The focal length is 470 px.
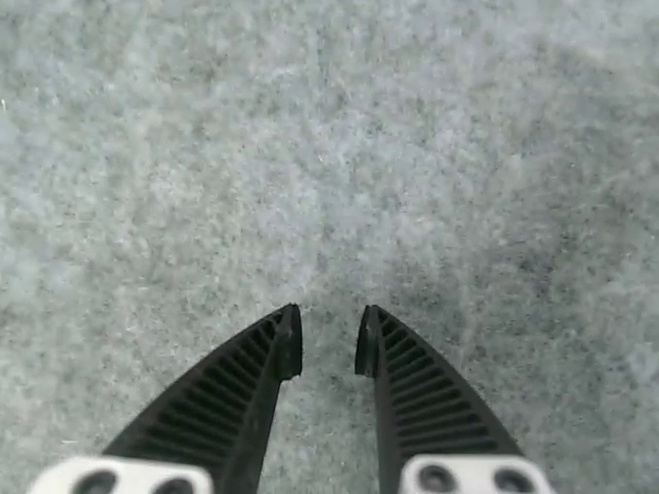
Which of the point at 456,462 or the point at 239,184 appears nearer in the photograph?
the point at 456,462

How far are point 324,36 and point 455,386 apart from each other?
0.109 meters

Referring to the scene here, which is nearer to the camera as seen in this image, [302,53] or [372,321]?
[372,321]

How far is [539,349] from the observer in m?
0.135

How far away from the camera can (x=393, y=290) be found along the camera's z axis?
138 mm

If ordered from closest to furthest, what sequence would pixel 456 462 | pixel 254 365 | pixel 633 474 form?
pixel 456 462
pixel 254 365
pixel 633 474

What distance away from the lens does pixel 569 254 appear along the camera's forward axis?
13.7 cm

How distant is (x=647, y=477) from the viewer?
13.0 cm

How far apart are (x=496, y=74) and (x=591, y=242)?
5.7 cm

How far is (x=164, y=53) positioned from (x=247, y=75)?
0.091 feet

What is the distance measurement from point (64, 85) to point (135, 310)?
0.075 meters

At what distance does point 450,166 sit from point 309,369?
7.4cm

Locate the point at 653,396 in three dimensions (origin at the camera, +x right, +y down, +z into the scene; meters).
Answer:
(0.093, 0.044, 0.132)

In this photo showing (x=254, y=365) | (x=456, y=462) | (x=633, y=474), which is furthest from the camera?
(x=633, y=474)

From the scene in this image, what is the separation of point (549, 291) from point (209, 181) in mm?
106

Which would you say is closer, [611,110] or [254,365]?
[254,365]

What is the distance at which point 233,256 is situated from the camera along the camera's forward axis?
0.140m

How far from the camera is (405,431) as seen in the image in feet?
0.280

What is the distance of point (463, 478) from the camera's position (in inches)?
2.82

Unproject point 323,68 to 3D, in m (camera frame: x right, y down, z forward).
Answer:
(0.000, -0.053, 0.145)

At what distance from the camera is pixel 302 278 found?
0.139 meters

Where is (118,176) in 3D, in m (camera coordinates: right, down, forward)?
(-0.063, -0.020, 0.144)

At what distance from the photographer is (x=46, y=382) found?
5.44 inches
